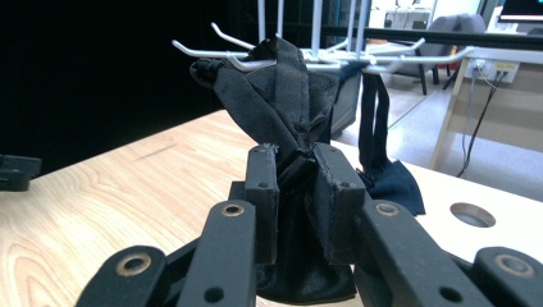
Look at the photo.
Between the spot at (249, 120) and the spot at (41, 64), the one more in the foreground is the spot at (249, 120).
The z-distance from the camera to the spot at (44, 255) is 0.305 m.
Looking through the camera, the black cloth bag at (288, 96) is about 0.119 m away.
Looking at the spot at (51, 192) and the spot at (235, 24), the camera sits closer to the spot at (51, 192).
